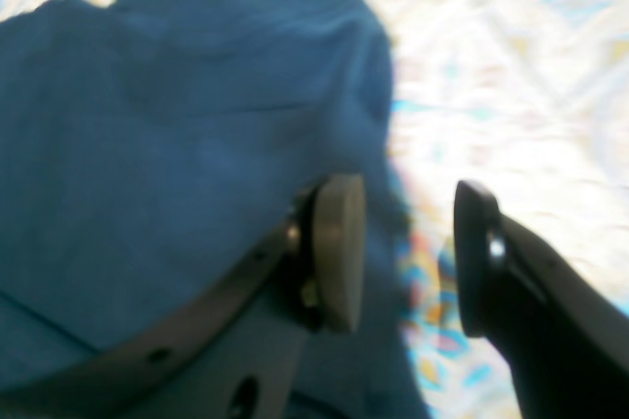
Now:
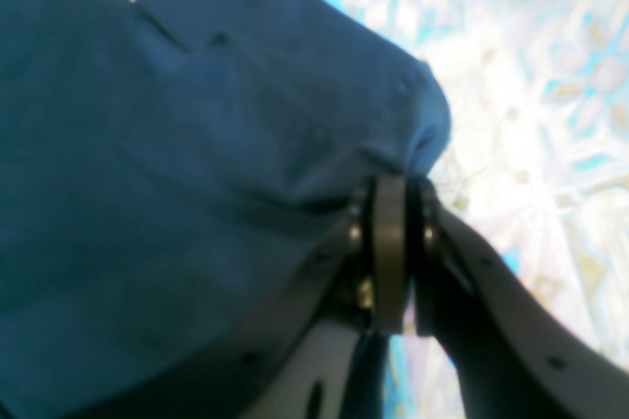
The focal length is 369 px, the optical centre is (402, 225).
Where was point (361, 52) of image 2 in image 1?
out of view
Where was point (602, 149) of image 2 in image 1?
out of view
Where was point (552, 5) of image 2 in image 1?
out of view
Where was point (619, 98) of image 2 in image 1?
out of view
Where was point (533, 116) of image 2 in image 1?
out of view
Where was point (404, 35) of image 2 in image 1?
out of view
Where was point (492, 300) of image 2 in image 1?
on the gripper
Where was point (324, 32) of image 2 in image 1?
out of view
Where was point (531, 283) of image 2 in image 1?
[479, 77]
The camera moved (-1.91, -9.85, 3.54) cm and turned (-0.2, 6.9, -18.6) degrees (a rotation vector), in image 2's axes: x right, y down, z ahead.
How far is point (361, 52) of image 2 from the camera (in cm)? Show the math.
Match in image 1: out of view, so can't triangulate
Depth by eye ≈ 17.2 cm
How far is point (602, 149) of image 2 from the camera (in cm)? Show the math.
Match in image 1: out of view, so can't triangulate
Depth by eye ≈ 18.0 cm
